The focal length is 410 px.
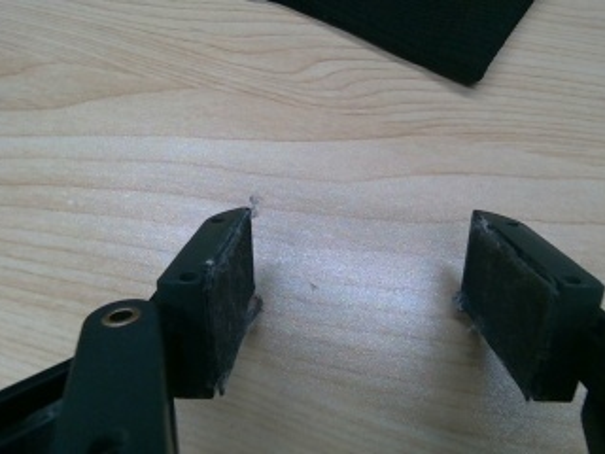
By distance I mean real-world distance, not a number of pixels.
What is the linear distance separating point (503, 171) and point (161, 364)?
11.2cm

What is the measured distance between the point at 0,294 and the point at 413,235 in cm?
10.9

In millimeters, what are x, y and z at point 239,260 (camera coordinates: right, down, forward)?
(-11, 6, 75)

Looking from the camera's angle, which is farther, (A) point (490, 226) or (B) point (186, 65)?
(B) point (186, 65)

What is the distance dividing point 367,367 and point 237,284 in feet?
0.136

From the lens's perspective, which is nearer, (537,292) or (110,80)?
(537,292)

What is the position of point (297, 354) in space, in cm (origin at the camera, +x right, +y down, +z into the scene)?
(-0.1, 3.0, 9.8)

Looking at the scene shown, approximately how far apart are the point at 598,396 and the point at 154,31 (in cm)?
17.7

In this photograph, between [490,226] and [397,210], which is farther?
[397,210]

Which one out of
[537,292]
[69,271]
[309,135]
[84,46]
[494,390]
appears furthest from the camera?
[84,46]

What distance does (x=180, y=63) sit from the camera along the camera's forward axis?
5.98 inches

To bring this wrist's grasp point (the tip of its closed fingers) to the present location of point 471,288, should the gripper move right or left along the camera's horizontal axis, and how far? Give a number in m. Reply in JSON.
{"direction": "right", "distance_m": 0.022}

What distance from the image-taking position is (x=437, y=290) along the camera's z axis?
0.104 m

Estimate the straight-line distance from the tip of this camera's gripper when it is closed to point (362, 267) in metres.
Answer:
0.005

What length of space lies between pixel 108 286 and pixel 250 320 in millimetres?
39

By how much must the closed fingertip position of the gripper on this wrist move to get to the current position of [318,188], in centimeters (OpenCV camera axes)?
(-1.1, -1.8, 1.0)

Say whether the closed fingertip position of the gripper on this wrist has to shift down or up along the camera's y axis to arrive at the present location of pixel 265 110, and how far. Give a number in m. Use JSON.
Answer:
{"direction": "up", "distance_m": 0.045}

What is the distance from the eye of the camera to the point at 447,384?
9.3cm

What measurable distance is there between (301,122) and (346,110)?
1.6 centimetres

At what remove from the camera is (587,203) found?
0.115 meters

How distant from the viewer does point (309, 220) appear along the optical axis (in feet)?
0.383

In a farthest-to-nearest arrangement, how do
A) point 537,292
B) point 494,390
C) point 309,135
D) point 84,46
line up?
1. point 84,46
2. point 309,135
3. point 494,390
4. point 537,292

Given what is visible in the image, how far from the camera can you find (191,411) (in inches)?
3.67

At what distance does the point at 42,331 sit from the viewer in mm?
104

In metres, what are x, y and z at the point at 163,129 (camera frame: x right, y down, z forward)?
(-0.045, -0.032, 0.136)

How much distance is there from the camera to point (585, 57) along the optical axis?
0.146 meters

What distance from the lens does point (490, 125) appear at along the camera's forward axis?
131 millimetres
